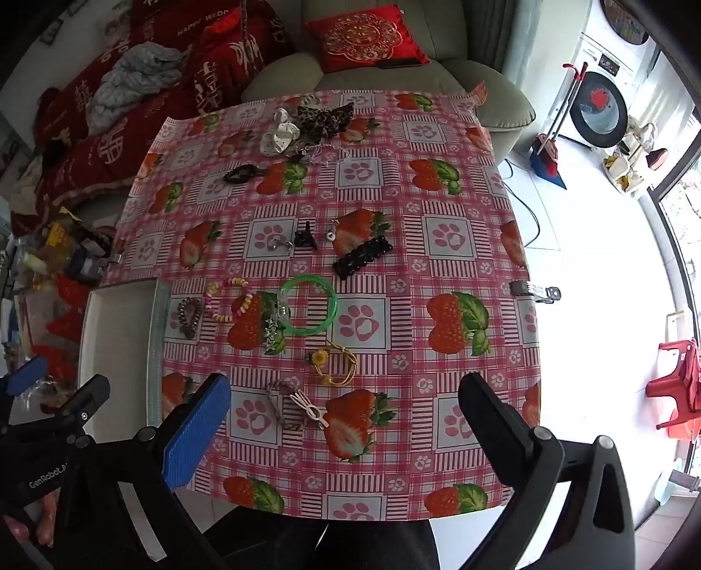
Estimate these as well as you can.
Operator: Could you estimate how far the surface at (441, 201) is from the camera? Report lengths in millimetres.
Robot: Around 374 millimeters.
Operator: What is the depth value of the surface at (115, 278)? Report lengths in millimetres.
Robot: The depth is 389 millimeters.
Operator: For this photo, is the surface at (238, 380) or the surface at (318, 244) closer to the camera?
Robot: The closer one is the surface at (238, 380).
